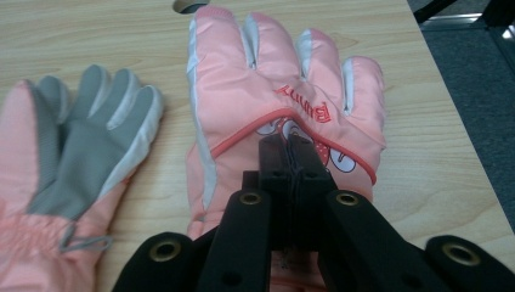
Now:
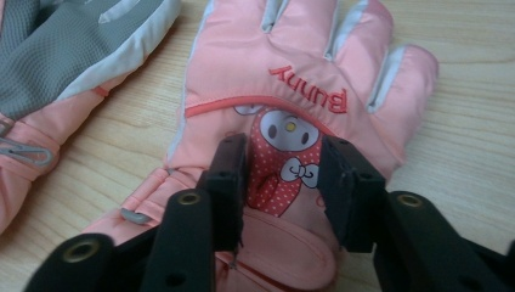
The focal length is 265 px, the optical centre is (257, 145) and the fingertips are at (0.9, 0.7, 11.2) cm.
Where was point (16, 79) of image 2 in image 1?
[69, 190]
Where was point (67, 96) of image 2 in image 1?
[107, 191]
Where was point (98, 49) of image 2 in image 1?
[118, 149]
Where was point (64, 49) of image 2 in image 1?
[95, 156]
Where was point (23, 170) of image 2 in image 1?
[92, 258]
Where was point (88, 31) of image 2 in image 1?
[105, 138]
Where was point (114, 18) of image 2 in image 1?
[120, 123]
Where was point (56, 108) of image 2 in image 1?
[101, 203]
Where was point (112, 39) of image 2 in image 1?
[124, 139]
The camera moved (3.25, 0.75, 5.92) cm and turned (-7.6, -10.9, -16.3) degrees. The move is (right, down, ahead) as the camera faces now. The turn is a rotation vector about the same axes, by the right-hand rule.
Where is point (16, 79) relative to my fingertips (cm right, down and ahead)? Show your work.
Same point in image 1: (69, 190)
Lens distortion: small
With the camera's turn undone = (69, 190) rotated by (7.6, 10.9, 16.3) degrees = (136, 110)
Shift in x = 136 − 16 = 120 px
Pixels from centre = 136 − 257 = -121 px
Depth = (focal length × move right − pixels from centre × move ahead) ÷ shift = (265 × 3.25 − (-121) × 5.92) ÷ 120 = (861.25 − (-716.32)) ÷ 120 = 1577.57 ÷ 120 = 13.1 cm
Right of the camera = (x − centre x) × depth ÷ focal length = (16 − 257) × 13.1 ÷ 265 = -11.9 cm
Down from the camera = (y − centre y) × depth ÷ focal length = (79 − 145) × 13.1 ÷ 265 = -3.3 cm
From the fingertips = (right, down, depth) − fingertips = (-11.9, -3.3, 13.1) − (0.9, 0.7, 11.2) = (-12.8, -4.0, 1.9) cm
If I closed now, would that point be between the fingertips? no
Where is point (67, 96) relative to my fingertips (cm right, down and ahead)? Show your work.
Same point in image 1: (107, 191)
Lens distortion: small
With the camera's turn undone = (107, 191) rotated by (7.6, 10.9, 16.3) degrees = (166, 120)
Shift in x = 166 − 67 = 99 px
Pixels from centre = 166 − 257 = -91 px
Depth = (focal length × move right − pixels from centre × move ahead) ÷ shift = (265 × 3.25 − (-91) × 5.92) ÷ 99 = (861.25 − (-538.72)) ÷ 99 = 1399.97 ÷ 99 = 14.1 cm
Right of the camera = (x − centre x) × depth ÷ focal length = (67 − 257) × 14.1 ÷ 265 = -10.1 cm
Down from the camera = (y − centre y) × depth ÷ focal length = (96 − 145) × 14.1 ÷ 265 = -2.6 cm
From the fingertips = (right, down, depth) − fingertips = (-10.1, -2.6, 14.1) − (0.9, 0.7, 11.2) = (-11.0, -3.3, 2.9) cm
If I closed now, would that point be between the fingertips? no
